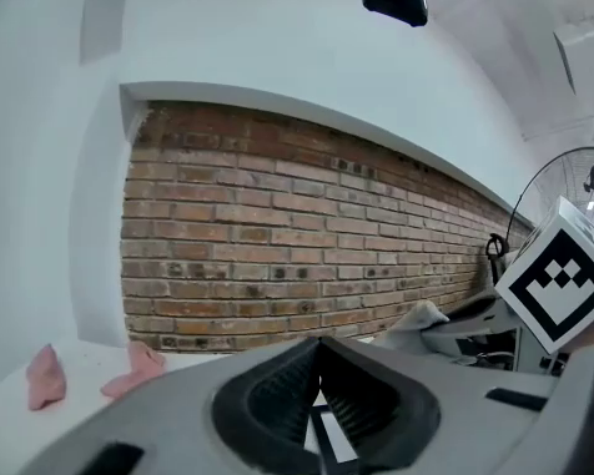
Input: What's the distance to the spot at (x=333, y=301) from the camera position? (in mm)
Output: 664 mm
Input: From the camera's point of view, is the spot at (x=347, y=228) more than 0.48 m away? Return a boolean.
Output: true
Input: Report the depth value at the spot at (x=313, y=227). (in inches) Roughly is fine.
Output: 26 in
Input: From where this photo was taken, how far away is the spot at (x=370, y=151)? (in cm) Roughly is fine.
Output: 73 cm
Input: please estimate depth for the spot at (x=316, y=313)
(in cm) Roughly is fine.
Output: 64 cm
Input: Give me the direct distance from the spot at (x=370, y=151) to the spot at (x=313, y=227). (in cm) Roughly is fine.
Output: 43 cm
